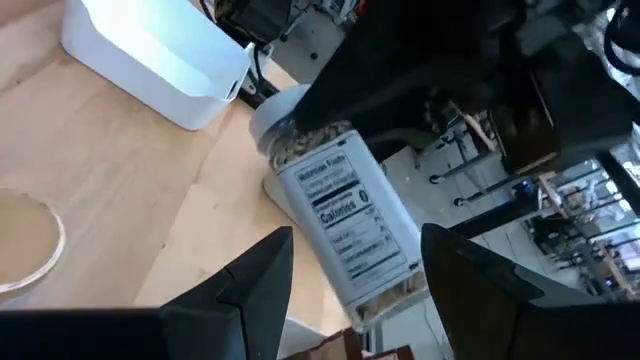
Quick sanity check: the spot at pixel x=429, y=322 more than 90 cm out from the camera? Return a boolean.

True

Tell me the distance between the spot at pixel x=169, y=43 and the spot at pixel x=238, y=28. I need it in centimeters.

Roughly 10.3 cm.

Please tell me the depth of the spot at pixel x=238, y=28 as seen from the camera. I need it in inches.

About 18.3 in.

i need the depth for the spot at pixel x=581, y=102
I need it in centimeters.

Around 14.6 cm.

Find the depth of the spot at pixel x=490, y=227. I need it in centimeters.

Close to 238.0 cm.

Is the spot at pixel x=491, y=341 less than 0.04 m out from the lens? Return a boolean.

False

